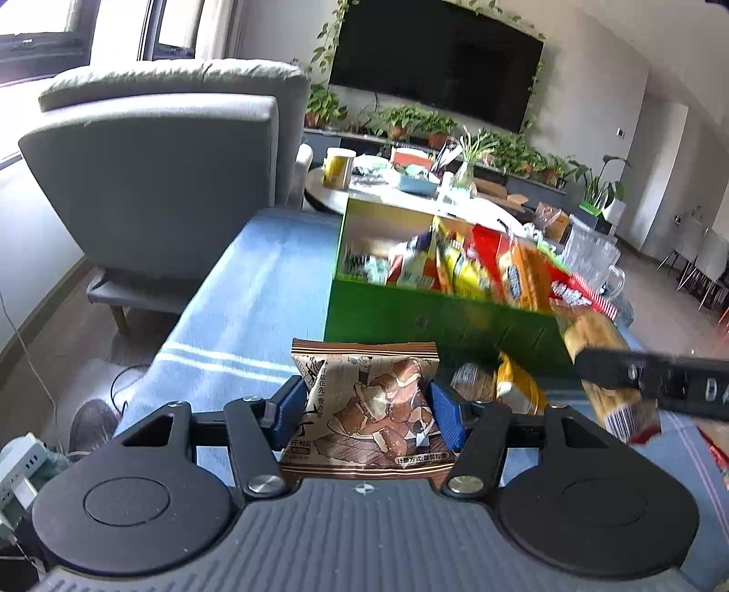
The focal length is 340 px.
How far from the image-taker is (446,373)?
0.815 feet

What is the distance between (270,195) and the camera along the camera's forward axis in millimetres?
547

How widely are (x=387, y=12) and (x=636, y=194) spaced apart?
3.170m

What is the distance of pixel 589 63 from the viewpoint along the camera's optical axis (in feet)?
5.908

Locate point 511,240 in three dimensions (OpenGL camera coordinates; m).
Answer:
(0.125, 0.054, -0.266)

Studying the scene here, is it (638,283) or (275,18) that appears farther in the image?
(638,283)

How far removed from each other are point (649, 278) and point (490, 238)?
11.186 feet

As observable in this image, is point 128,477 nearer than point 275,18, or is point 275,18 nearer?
point 128,477

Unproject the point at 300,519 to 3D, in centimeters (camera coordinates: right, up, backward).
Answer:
(-1.1, -3.7, -4.9)

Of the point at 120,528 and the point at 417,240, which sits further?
the point at 417,240

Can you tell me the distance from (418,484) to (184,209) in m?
0.594

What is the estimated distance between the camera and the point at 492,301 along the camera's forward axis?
22.7 centimetres

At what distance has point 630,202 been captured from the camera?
2.814m

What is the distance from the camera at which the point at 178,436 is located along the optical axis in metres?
0.072

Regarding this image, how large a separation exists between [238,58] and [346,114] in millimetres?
857

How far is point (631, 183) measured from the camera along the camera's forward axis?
8.767 ft

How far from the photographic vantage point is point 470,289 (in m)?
0.235

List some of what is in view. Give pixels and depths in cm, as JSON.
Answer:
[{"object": "brown snack packet", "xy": [369, 409], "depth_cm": 12.6}, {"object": "blue striped cloth", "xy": [254, 291], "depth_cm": 29.2}, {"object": "grey armchair", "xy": [168, 173], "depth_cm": 44.3}, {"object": "yellow packet", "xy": [518, 387], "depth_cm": 20.7}, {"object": "cluttered white table", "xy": [410, 191], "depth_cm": 99.8}, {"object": "green box", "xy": [433, 313], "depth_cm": 23.1}]
